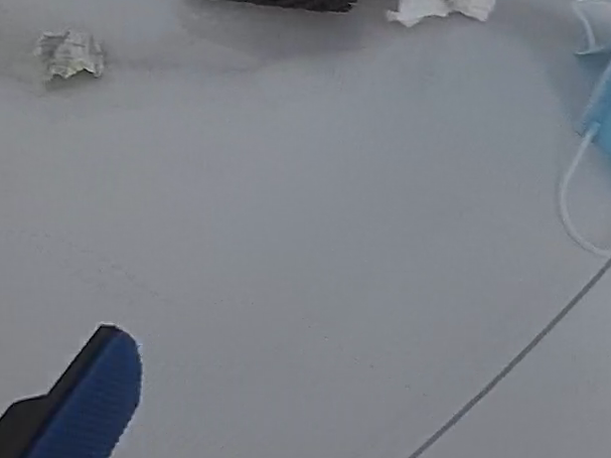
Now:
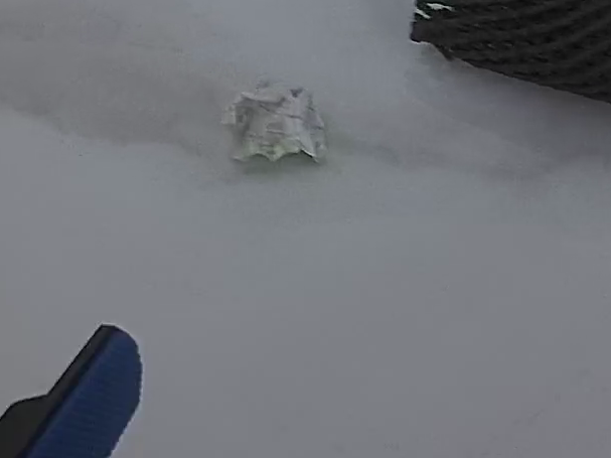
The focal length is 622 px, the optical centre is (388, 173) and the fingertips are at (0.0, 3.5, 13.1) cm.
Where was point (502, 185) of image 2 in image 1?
[225, 80]
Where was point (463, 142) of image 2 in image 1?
[201, 52]
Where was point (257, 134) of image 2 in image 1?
[56, 60]
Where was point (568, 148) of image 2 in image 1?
[284, 49]
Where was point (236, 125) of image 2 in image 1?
[42, 56]
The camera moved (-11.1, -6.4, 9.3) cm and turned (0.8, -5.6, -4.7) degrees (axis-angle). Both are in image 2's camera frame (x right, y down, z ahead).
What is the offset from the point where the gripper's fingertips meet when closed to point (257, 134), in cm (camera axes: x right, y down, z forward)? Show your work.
Match in image 1: (56, 60)
Lens distortion: too large to triangulate
Depth by eye ≈ 28.0 cm
Right of the camera = (x − centre x) × depth / focal length = (257 − 388) × 28.0 / 622 = -5.9 cm
Down from the camera = (y − centre y) × depth / focal length = (134 − 173) × 28.0 / 622 = -1.8 cm
From the fingertips = (right, down, depth) − fingertips = (-5.9, -1.8, 28.0) − (0.0, 3.5, 13.1) = (-5.9, -5.3, 14.9) cm
Between the fingers? no
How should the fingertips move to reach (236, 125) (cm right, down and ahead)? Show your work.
Match in image 1: (42, 56)
Lens distortion: too large to triangulate
Depth by eye ≈ 28.5 cm
Right of the camera ≈ -7.2 cm
Down from the camera ≈ -2.2 cm
From the fingertips = (right, down, depth) − fingertips = (-7.2, -2.2, 28.5) − (0.0, 3.5, 13.1) = (-7.2, -5.7, 15.4) cm
Between the fingers? no
